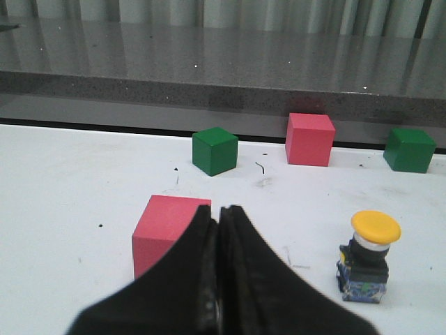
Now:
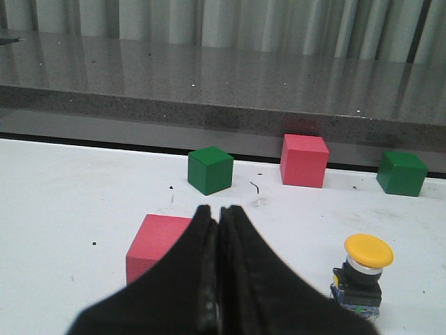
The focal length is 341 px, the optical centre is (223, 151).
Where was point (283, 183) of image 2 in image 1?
[289, 162]
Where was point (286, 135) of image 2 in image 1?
[291, 114]
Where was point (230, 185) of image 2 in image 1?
[235, 166]
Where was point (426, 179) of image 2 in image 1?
[433, 155]
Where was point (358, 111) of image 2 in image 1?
[365, 87]
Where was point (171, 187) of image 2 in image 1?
[175, 168]
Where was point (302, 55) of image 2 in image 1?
[307, 33]
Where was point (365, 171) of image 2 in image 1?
[372, 148]
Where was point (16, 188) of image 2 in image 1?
[22, 173]
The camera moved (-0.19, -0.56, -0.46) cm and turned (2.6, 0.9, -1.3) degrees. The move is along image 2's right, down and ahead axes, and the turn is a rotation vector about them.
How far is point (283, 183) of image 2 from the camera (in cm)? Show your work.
Match in image 1: (289, 162)
Lens distortion: small
Corrected for the turn = (289, 162) rotated by (-2.6, -0.9, 1.3) degrees = (283, 179)
Shift in y = 179 − 183 = -4 px, too small to triangulate
Estimated depth ≈ 52.9 cm
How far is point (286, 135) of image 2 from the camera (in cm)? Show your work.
Match in image 1: (291, 114)
Lens distortion: small
Corrected for the turn = (291, 114) rotated by (-2.6, -0.9, 1.3) degrees = (286, 131)
Shift in y = 131 − 135 = -4 px, too small to triangulate
Estimated depth ≈ 55.2 cm
